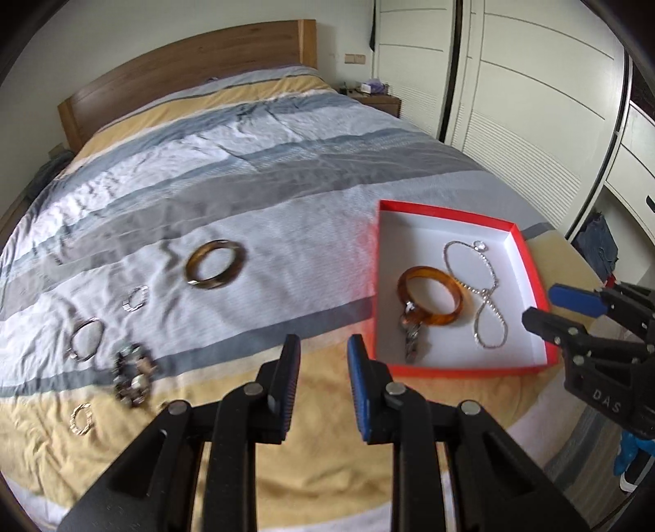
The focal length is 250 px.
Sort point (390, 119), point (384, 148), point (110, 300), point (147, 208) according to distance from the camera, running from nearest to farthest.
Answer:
1. point (110, 300)
2. point (147, 208)
3. point (384, 148)
4. point (390, 119)

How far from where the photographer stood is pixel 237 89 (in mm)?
983

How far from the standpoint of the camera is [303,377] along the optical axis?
0.673ft

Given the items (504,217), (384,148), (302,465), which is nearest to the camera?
(302,465)

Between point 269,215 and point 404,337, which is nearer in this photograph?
point 404,337

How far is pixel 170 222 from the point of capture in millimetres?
345

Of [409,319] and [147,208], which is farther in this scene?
[147,208]

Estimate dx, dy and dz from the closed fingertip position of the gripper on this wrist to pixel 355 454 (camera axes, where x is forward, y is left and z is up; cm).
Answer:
(3.1, -2.5, -10.7)

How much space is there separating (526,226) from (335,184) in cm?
34.8

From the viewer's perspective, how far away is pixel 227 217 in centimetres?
34.0

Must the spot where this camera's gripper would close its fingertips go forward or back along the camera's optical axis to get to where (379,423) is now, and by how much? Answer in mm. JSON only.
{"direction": "back", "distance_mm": 64}

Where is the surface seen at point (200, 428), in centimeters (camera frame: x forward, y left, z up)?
(6.1, 3.9, -4.8)

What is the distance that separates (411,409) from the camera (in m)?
0.065

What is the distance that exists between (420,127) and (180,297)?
65.66 inches

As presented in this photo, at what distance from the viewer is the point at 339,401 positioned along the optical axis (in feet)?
0.630

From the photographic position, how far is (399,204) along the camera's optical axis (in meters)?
0.298

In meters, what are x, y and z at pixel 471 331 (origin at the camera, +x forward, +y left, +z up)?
(0.229, -0.155, -0.059)

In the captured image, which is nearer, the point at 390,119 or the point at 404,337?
the point at 404,337

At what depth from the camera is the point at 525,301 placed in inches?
9.42

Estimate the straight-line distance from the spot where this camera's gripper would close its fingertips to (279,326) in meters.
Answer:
0.114

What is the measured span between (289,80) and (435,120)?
0.878 meters

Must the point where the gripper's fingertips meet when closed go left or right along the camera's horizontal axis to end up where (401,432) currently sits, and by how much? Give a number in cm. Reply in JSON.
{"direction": "right", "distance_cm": 2.1}

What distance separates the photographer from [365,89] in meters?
1.402

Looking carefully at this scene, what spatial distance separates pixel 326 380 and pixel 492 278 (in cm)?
23.6

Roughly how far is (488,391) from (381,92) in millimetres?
1892

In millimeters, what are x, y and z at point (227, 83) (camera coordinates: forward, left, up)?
(1001, 528, 1052)

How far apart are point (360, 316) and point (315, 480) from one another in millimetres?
158
